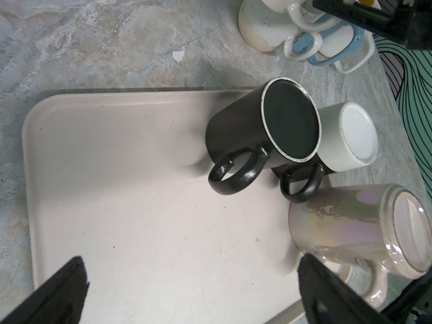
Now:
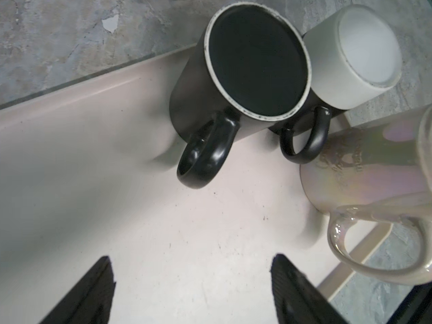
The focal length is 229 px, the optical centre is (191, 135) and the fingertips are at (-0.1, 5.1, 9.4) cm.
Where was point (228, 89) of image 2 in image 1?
[270, 130]
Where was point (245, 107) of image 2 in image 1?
[278, 146]
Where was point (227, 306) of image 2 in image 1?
[217, 301]
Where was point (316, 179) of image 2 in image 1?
[301, 220]
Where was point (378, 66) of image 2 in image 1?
[362, 147]
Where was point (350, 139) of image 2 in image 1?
[333, 194]
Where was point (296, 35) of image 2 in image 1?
[315, 109]
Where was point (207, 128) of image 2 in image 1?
[238, 153]
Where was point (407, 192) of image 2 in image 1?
[368, 241]
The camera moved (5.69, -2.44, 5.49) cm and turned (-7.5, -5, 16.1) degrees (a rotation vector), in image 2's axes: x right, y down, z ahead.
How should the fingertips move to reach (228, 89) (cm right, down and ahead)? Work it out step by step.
Match in image 1: (270, 130)
Lens distortion: small
Without the rotation = (270, 130) rotated by (7.5, 5, -16.1) degrees = (285, 74)
Shift in x = 285 - 228 = 57 px
Pixels from centre = 285 - 191 = 94 px
Depth = (focal length × move right - pixels from centre × move ahead) / shift = (229 × 5.69 - 94 × 5.49) / 57 = (1303.01 - 516.06) / 57 = 786.95 / 57 = 13.8 cm
Right of the camera ≈ 2.2 cm
Down from the camera ≈ -2.6 cm
From the fingertips = (right, down, depth) - fingertips = (2.2, -2.6, 13.8) - (-0.1, 5.1, 9.4) = (2.3, -7.7, 4.4) cm
Between the fingers? no
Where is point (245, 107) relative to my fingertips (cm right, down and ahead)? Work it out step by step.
Match in image 1: (278, 146)
Lens distortion: small
Without the rotation = (278, 146) rotated by (7.5, 5, -16.1) degrees = (298, 88)
Shift in x = 298 - 245 = 53 px
Pixels from centre = 298 - 191 = 107 px
Depth = (focal length × move right - pixels from centre × move ahead) / shift = (229 × 5.69 - 107 × 5.49) / 53 = (1303.01 - 587.43) / 53 = 715.58 / 53 = 13.5 cm
Right of the camera ≈ 3.2 cm
Down from the camera ≈ -1.5 cm
From the fingertips = (right, down, depth) - fingertips = (3.2, -1.5, 13.5) - (-0.1, 5.1, 9.4) = (3.3, -6.6, 4.1) cm
Between the fingers? no
